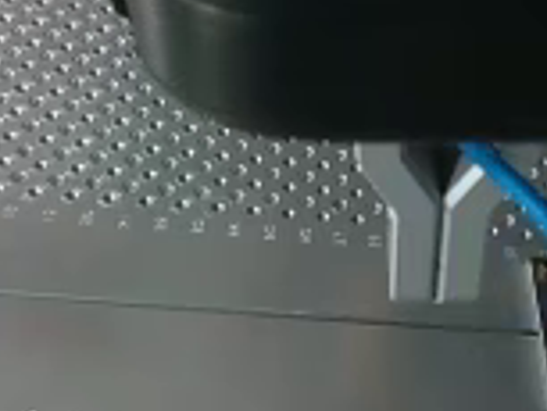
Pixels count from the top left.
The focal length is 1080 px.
the surface at (26, 219) depth estimate: 0.594 meters
real distance the surface at (309, 201) to the surface at (5, 80): 0.197 meters
the surface at (495, 262) → the surface at (26, 219) length: 0.259 meters
